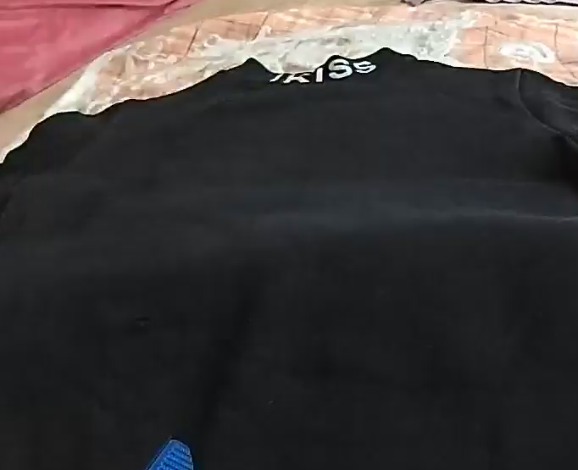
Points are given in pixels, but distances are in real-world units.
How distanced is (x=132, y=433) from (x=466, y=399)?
128 millimetres

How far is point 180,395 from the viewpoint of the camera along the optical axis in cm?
19.4

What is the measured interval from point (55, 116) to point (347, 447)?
42.8cm

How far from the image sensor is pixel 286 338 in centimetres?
19.7

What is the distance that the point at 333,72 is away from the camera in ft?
1.441

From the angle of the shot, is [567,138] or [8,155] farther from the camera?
[8,155]

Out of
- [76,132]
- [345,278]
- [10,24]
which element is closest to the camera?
[345,278]

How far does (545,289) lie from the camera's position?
180 millimetres

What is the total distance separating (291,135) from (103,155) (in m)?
0.158

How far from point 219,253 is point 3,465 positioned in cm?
14.2

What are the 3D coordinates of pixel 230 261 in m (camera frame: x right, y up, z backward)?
(-0.026, -0.011, -0.231)

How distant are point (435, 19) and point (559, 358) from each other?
0.591m

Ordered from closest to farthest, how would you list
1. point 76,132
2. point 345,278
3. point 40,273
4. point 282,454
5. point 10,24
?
point 282,454, point 345,278, point 40,273, point 76,132, point 10,24

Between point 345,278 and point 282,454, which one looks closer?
point 282,454

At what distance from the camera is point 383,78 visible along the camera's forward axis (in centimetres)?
41.7

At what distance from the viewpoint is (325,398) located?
176mm

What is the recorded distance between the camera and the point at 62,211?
13.25 inches

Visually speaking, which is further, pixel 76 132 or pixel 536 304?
pixel 76 132

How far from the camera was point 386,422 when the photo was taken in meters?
0.165

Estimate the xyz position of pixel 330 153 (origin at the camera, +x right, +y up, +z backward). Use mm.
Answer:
(26, 52, -328)

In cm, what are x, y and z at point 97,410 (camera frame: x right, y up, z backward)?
(-8.3, -6.9, -19.9)

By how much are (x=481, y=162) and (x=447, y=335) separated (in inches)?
5.67

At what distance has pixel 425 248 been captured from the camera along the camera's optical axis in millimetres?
206
